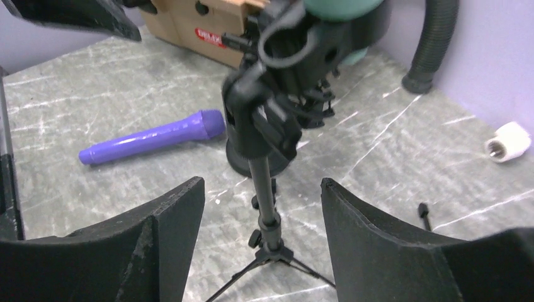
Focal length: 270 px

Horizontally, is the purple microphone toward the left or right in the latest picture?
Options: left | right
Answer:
left
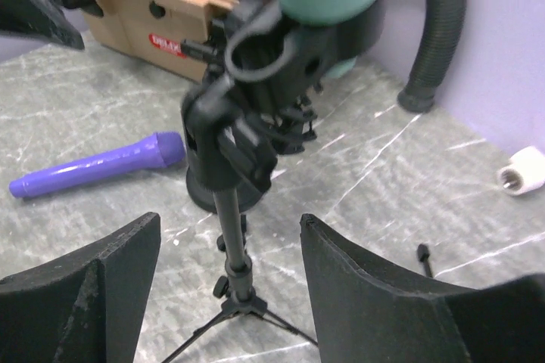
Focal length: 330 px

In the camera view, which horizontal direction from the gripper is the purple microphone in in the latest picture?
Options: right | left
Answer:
left
